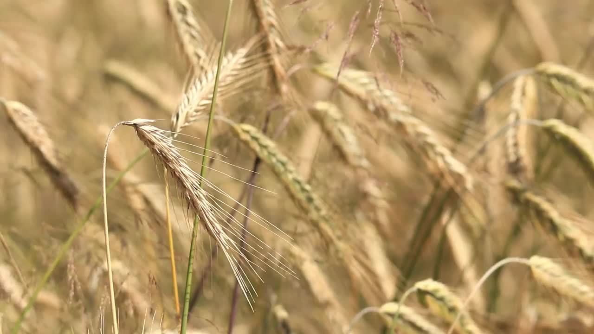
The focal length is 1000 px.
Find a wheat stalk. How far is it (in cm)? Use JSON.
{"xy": [203, 203], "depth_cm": 54.2}
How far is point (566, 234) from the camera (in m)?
0.742
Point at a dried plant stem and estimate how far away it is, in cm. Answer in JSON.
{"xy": [171, 247], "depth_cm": 60.3}
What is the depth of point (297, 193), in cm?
69.2
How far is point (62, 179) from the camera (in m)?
0.711
